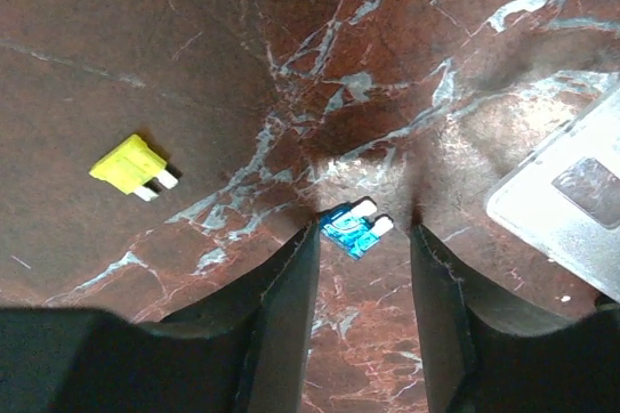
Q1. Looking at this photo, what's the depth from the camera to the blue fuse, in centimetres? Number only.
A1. 14.6

